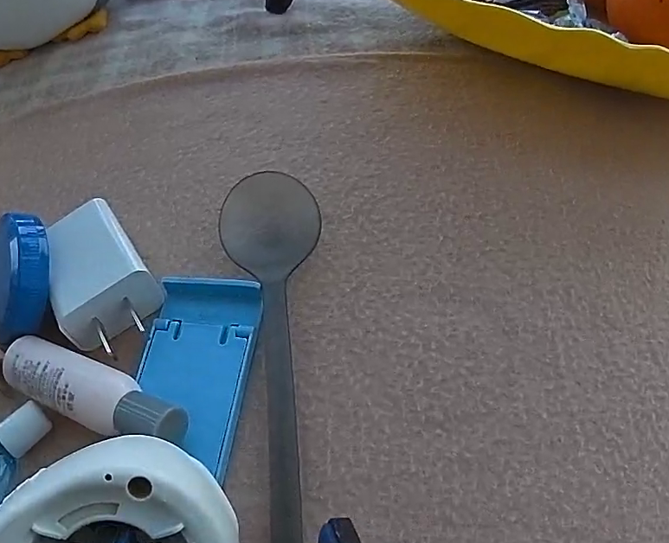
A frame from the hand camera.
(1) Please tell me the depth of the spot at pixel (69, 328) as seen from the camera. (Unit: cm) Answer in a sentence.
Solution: The camera sees the spot at pixel (69, 328) at a depth of 15.9 centimeters.
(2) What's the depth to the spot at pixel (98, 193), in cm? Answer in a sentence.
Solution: Looking through the camera, the spot at pixel (98, 193) is about 21.9 centimeters away.
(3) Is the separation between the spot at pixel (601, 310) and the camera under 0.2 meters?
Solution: Yes
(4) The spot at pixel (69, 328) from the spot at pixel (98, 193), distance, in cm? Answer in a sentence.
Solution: The actual distance between the spot at pixel (69, 328) and the spot at pixel (98, 193) is close to 8.2 centimeters.
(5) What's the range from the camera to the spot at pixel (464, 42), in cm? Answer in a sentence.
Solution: The distance from the camera to the spot at pixel (464, 42) is 26.8 centimeters.
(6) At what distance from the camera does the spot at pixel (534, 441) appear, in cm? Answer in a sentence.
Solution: The distance between the lens and the spot at pixel (534, 441) is 14.8 centimeters.
